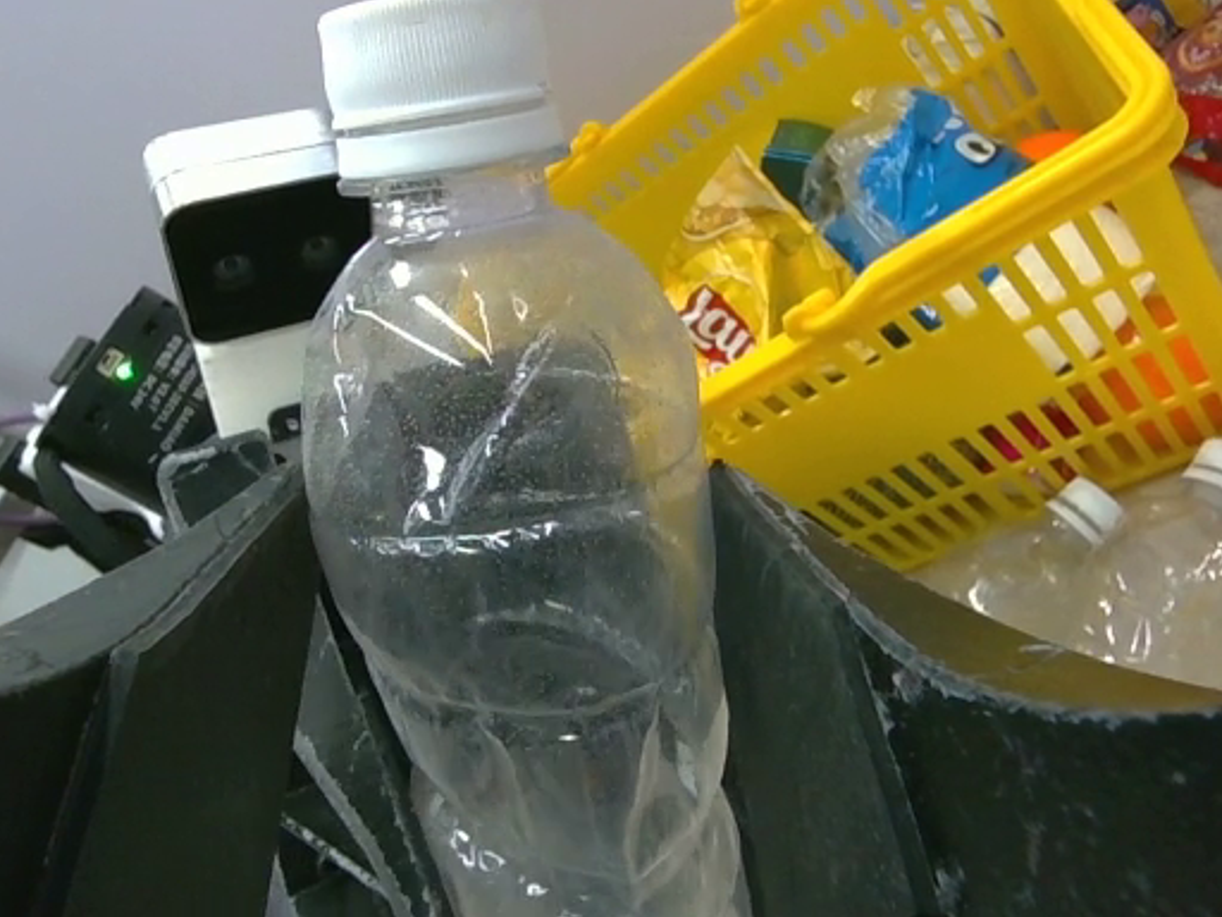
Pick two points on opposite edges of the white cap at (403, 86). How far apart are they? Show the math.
Actual size ~ 2.8 cm
Edge pixels: (326, 96), (544, 69)
Size in pixels = sqrt((544 - 326)**2 + (96 - 69)**2) = 220 px
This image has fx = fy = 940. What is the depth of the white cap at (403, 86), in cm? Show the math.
Depth = focal length * actual size / size in pixels = 940 * 2.8 / 220 = 12.0 cm
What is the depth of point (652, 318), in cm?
12.6
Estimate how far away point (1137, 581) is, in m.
0.464
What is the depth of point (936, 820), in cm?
6.7
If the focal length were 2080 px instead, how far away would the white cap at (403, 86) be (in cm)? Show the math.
Depth = focal length * actual size / size in pixels = 2080 * 2.8 / 220 = 26.5 cm
